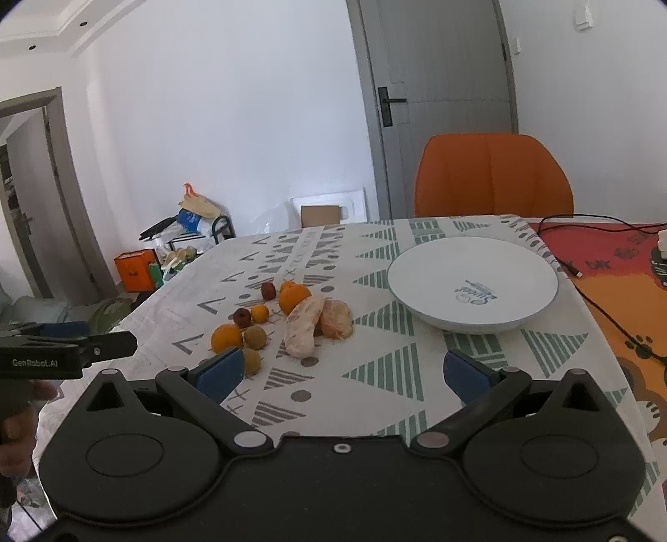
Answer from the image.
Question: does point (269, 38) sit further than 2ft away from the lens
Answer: yes

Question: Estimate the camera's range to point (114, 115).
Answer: approx. 5.6ft

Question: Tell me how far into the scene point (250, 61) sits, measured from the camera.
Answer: approx. 4.9ft

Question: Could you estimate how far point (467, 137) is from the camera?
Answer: approx. 2.6ft

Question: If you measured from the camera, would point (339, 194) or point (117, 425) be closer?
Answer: point (117, 425)

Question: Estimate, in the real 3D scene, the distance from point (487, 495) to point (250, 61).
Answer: approx. 6.7ft

